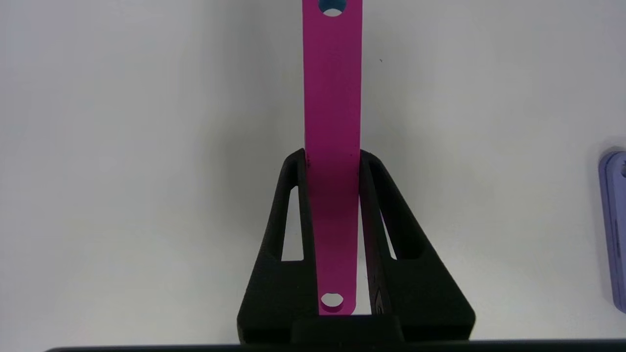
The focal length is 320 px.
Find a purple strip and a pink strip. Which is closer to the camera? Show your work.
Purple strip: pixel (615, 230), depth ≈ 15.9 cm
Pink strip: pixel (332, 98), depth ≈ 10.9 cm
Compare the depths: 10.9 < 15.9
Closer to the camera: pink strip
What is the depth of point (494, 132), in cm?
16.3
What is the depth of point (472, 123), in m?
0.163
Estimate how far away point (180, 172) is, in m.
0.168
